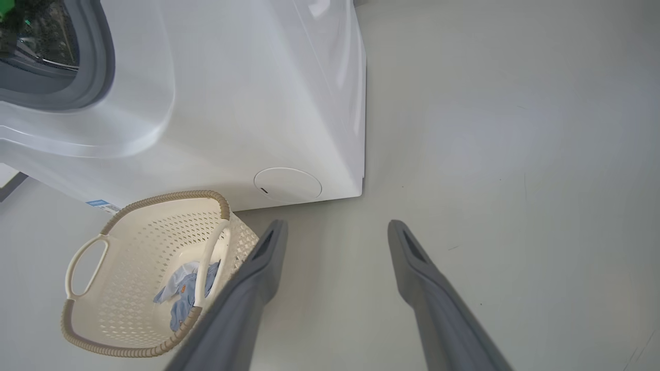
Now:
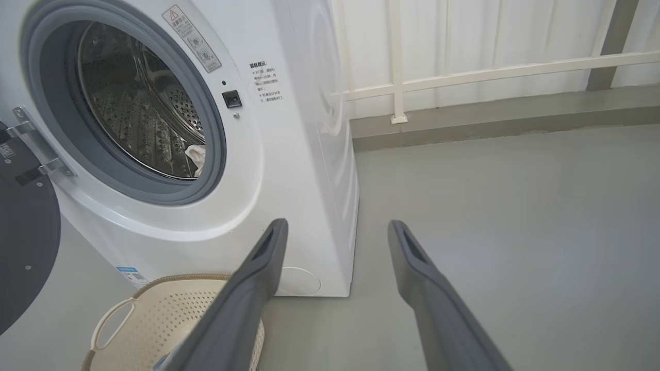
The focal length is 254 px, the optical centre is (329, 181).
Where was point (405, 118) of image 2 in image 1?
out of view
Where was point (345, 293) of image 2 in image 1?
[357, 193]
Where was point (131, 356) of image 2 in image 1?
[125, 294]
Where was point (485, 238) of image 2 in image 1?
[554, 91]
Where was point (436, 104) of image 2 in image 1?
out of view
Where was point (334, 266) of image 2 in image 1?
[333, 159]
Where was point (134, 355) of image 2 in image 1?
[128, 292]
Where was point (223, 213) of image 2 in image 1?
[148, 107]
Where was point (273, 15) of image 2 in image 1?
out of view
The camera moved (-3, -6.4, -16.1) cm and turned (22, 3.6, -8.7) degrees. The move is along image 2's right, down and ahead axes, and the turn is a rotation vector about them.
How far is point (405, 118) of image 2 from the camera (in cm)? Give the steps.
Same point in image 1: out of view, so can't triangulate
Estimated depth ≈ 104.8 cm
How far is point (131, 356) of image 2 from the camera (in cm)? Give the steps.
Same point in image 1: (125, 294)
Lens distortion: too large to triangulate
Estimated depth ≈ 46.6 cm
